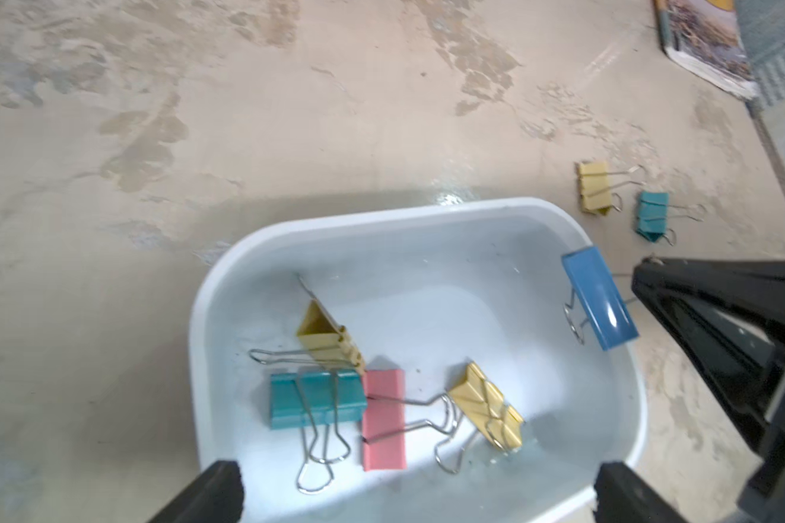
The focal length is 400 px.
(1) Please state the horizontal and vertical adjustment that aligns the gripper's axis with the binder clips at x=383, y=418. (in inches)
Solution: It's 0.9 in left and 3.7 in down in the gripper's frame.
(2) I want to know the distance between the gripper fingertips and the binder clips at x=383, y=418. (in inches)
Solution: 5.6 in.
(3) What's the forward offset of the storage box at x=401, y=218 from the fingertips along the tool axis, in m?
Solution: About 0.137 m along the axis.
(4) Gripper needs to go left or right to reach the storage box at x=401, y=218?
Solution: Left, as far as I can tell.
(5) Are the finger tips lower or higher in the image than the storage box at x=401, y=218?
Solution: The finger tips are lower in the image.
